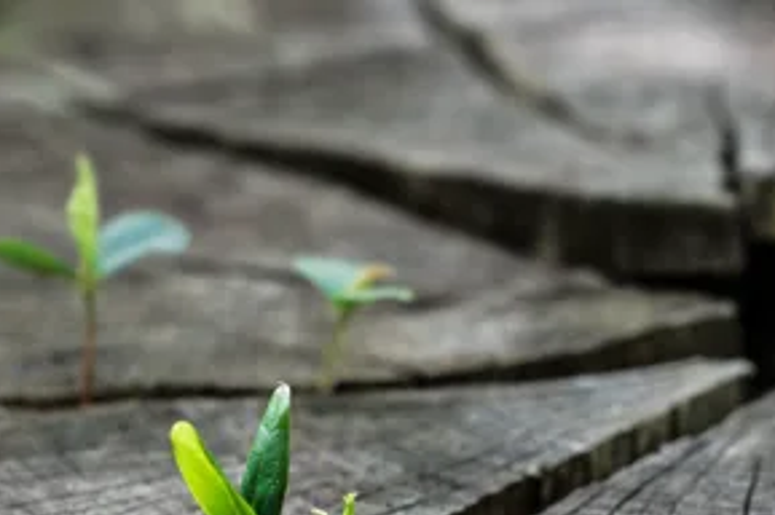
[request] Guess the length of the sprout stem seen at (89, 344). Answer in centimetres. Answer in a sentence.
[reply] It's 2.8 cm long.
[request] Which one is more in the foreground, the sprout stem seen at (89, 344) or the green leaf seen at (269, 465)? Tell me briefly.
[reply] The green leaf, I think.
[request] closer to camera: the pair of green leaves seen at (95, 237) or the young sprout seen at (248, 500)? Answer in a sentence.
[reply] That would be the young sprout.
